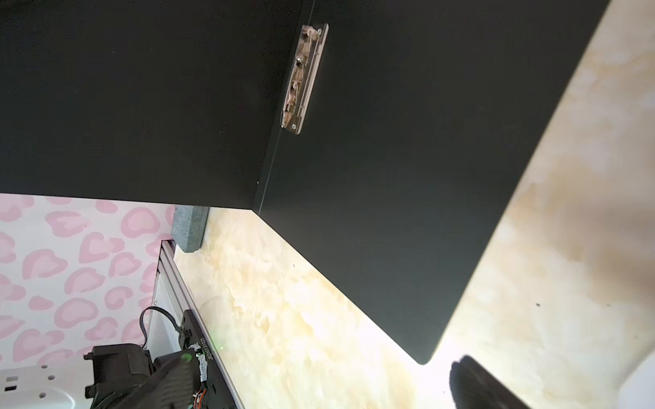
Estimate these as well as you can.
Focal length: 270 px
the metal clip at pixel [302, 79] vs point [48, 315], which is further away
Probably point [48, 315].
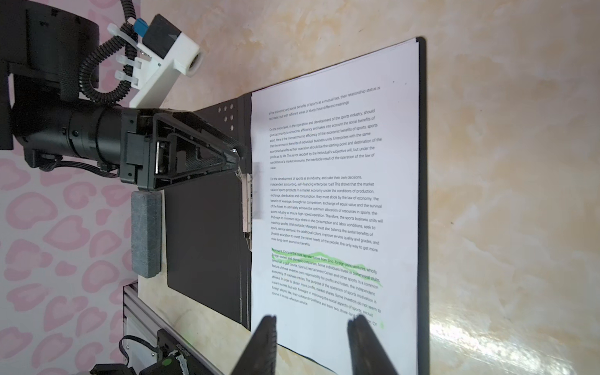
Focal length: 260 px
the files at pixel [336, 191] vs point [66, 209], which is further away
Probably point [66, 209].
